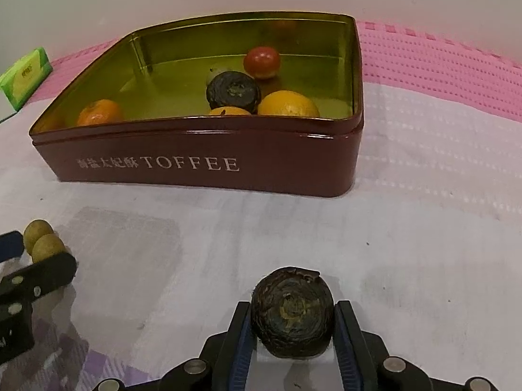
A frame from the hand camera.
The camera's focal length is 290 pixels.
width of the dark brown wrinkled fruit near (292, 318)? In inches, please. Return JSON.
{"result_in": 1.3}
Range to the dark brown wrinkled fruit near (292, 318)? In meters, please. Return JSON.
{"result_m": 0.108}
